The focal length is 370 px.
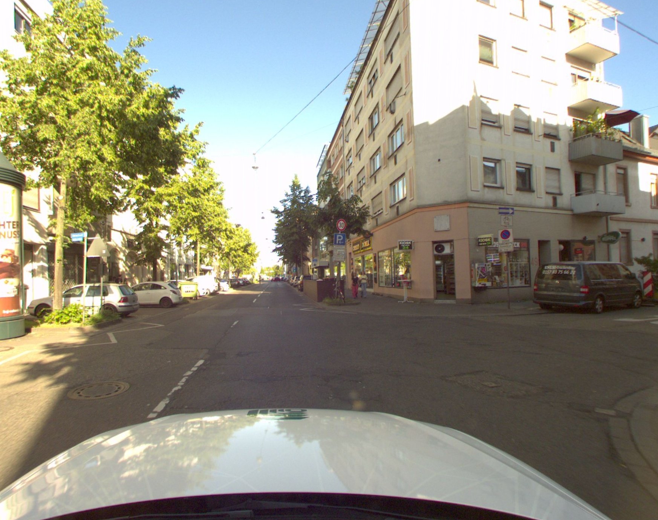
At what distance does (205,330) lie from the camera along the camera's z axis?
10.5 meters

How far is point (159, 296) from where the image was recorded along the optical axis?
18.5m

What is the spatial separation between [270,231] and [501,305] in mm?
34603

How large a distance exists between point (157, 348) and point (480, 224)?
15034mm

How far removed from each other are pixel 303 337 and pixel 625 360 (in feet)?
20.1

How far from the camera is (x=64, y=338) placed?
908cm

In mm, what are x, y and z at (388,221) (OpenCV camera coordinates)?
(3348, -2222, 22672)

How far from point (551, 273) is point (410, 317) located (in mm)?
5708

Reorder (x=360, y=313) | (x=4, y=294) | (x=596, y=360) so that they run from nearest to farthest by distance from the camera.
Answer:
(x=596, y=360) < (x=4, y=294) < (x=360, y=313)

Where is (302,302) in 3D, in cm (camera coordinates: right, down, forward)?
(-178, 264, 2268)

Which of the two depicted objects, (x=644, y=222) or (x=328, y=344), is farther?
(x=644, y=222)

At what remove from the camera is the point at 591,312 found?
1529 centimetres

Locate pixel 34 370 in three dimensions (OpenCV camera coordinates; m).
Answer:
(-5.08, 1.88, 5.54)

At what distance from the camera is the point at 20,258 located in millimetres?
8750

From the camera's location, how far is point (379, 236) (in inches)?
969

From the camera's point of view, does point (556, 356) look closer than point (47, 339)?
Yes

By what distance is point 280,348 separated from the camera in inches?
308

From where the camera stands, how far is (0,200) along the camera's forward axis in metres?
8.22

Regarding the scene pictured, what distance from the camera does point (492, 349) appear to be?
26.5 ft

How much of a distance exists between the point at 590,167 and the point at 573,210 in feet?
10.2

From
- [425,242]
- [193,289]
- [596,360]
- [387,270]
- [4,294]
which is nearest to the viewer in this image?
[596,360]

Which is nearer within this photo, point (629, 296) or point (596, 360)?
point (596, 360)

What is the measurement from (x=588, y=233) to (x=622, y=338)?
14.9 meters
